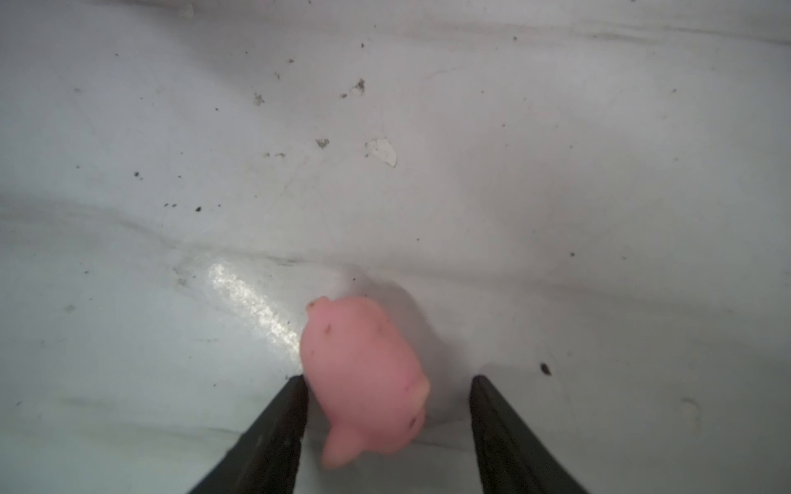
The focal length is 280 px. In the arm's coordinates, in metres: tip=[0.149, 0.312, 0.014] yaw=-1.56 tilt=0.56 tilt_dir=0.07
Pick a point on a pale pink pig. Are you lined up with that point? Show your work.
Pale pink pig: pixel (366, 379)
Spot straight below the gripper: (382, 391)
Gap right in the image ≈ -0.004 m
Gap up in the image ≈ 0.009 m
Image right, in the arm's axes = (cos(yaw), sin(yaw)) = (cos(-1.56), sin(-1.56)) = (0.011, -1.000)
Image up, in the arm's axes = (-sin(yaw), cos(yaw)) = (1.000, 0.011)
Move = gap right × image right + gap up × image up = -0.004 × (0.011, -1.000) + 0.009 × (1.000, 0.011) = (0.009, 0.004) m
Target = tip + move = (0.149, 0.312) + (0.009, 0.004) = (0.158, 0.316) m
Length of the move = √(0.009² + 0.004²) = 0.010 m
Lined up (within 0.02 m)? 0.010 < 0.02, so yes
